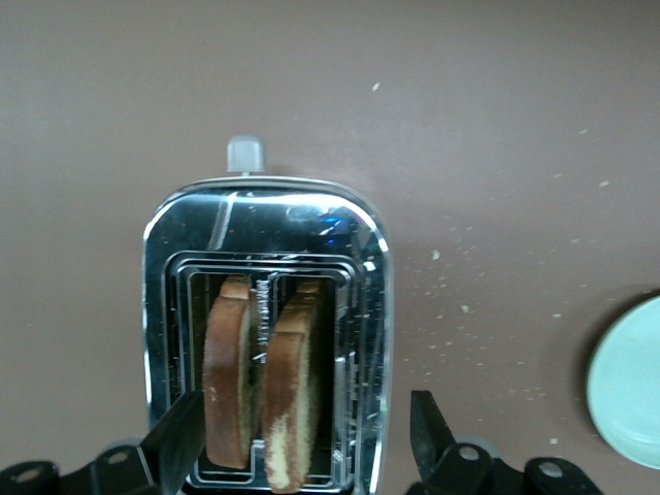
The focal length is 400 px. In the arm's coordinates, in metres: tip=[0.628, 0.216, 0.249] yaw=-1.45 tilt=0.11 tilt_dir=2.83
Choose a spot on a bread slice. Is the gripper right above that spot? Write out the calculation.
Bread slice: at (225, 371)
Going straight down, the gripper lands at: (322, 329)
Gap right in the image ≈ -0.047 m
Gap up in the image ≈ -0.006 m
Image right, in the arm's axes = (cos(yaw), sin(yaw)) = (cos(-1.45), sin(-1.45)) = (0.121, -0.993)
Image up, in the arm's axes = (-sin(yaw), cos(yaw)) = (0.993, 0.121)
Move = gap right · image right + gap up · image up = -0.047 · (0.121, -0.993) + (-0.006) · (0.993, 0.121) = (-0.012, 0.046) m
New position = tip + move = (0.628, 0.216) + (-0.012, 0.046) = (0.616, 0.262) m
Distance to move = √((-0.012)² + 0.046²) = 0.048 m
Lined up (within 0.02 m)? 0.048 ≥ 0.02, so no
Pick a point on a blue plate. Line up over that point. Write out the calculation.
Blue plate: at (624, 370)
Going straight down, the gripper lands at: (322, 329)
Gap right in the image ≈ 0.307 m
Gap up in the image ≈ -0.116 m
Image right, in the arm's axes = (cos(yaw), sin(yaw)) = (cos(-1.45), sin(-1.45)) = (0.121, -0.993)
Image up, in the arm's axes = (-sin(yaw), cos(yaw)) = (0.993, 0.121)
Move = gap right · image right + gap up · image up = 0.307 · (0.121, -0.993) + (-0.116) · (0.993, 0.121) = (-0.078, -0.319) m
New position = tip + move = (0.628, 0.216) + (-0.078, -0.319) = (0.550, -0.103) m
Distance to move = √((-0.078)² + (-0.319)²) = 0.328 m
Lined up before moving (within 0.02 m)? 0.328 ≥ 0.02, so no
